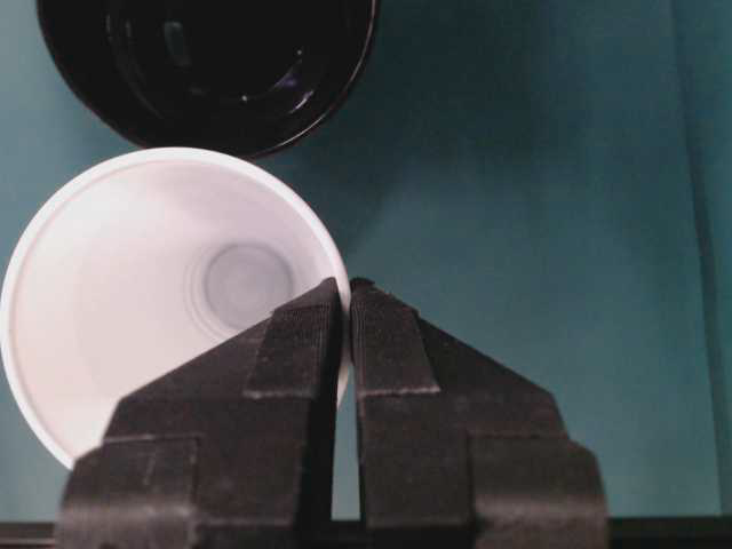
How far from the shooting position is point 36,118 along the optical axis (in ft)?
0.741

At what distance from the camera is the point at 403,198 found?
229 millimetres

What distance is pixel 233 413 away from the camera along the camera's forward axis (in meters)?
0.086

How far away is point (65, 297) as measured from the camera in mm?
177

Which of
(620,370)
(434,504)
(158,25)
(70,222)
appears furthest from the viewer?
(620,370)

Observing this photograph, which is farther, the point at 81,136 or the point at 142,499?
the point at 81,136

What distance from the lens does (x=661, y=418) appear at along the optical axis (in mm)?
240

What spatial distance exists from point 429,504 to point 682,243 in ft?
0.605

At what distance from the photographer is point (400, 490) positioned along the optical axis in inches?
3.01

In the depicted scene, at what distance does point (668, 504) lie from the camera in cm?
24.5

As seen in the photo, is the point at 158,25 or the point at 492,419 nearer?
the point at 492,419

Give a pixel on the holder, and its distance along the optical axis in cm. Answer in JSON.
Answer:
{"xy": [212, 69], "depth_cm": 21.5}

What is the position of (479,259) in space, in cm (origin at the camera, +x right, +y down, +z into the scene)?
(3.7, -0.8, 23.2)

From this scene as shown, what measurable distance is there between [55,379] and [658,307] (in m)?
0.176

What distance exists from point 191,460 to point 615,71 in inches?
7.46

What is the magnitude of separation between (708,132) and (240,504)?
0.202m

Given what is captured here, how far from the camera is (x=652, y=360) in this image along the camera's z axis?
23.7 cm

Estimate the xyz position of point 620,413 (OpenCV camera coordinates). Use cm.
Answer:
(8.4, 4.1, 24.0)
